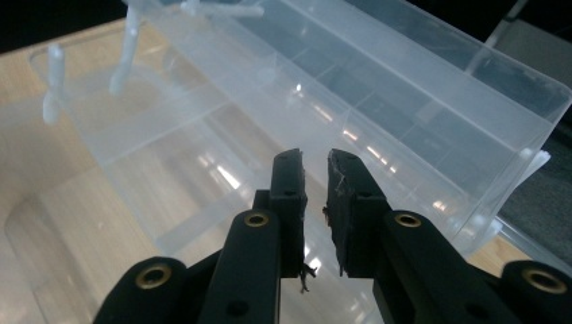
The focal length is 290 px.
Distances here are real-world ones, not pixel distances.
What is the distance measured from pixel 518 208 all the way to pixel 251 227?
1364mm

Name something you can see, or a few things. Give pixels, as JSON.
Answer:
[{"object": "raised divided tray", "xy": [418, 115]}]

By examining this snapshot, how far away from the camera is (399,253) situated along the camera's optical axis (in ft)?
0.202

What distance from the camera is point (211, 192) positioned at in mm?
322

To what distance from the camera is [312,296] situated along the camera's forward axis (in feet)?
0.882

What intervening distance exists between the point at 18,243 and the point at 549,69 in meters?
1.634

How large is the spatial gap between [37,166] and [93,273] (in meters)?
0.147

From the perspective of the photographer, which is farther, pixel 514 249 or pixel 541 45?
pixel 541 45

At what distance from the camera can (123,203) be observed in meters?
0.303

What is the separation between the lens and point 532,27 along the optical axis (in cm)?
110.9

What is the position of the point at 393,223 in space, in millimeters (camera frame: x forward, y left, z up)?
(70, -26, -15)

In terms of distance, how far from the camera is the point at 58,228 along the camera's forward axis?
0.282 meters

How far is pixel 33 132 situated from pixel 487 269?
0.534 meters

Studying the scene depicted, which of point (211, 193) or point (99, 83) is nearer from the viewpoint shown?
point (99, 83)

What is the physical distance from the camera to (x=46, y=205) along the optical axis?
0.960ft

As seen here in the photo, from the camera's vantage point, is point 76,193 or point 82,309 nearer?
point 82,309

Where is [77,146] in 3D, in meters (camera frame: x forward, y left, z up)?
(0.336, 0.240, 0.019)

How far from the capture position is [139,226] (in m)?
0.292
